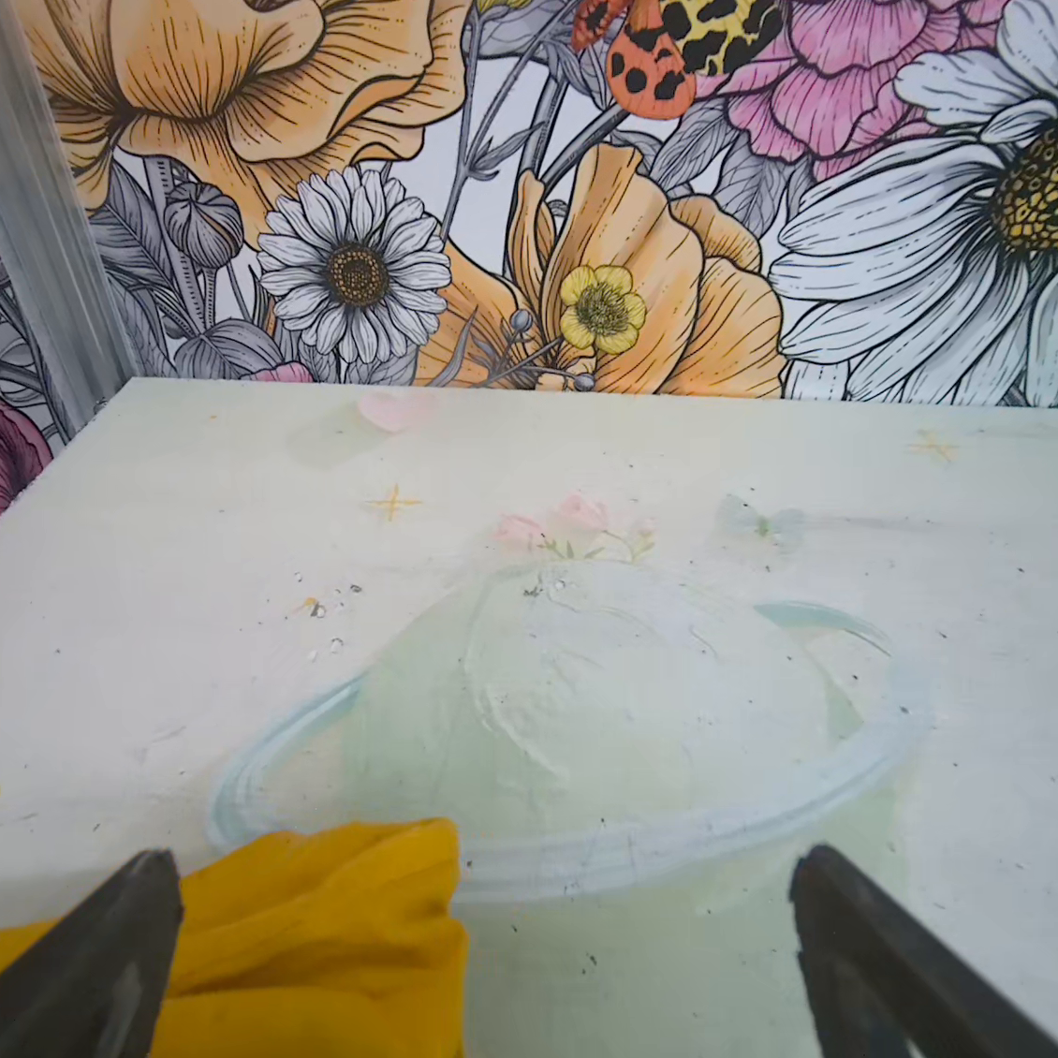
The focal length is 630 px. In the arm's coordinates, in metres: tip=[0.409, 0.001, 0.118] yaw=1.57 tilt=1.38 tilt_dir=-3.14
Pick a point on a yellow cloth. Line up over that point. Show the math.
Yellow cloth: at (311, 950)
Going straight down, the gripper lands at: (479, 1001)
Error right in the picture ≈ -0.032 m
Error up in the picture ≈ 0.007 m
Picture right, in the arm's axes = (cos(yaw), sin(yaw)) = (cos(1.57), sin(1.57)) = (0.001, 1.000)
Picture up, in the arm's axes = (-sin(yaw), cos(yaw)) = (-1.000, 0.001)
Move = error right × picture right + error up × picture up = -0.032 × (0.001, 1.000) + 0.007 × (-1.000, 0.001) = (-0.007, -0.032) m
Target = tip + move = (0.409, 0.001) + (-0.007, -0.032) = (0.402, -0.031) m
Length of the move = √((-0.007)² + (-0.032)²) = 0.033 m
Already lined up (within 0.02 m)? 0.033 ≥ 0.02, so no
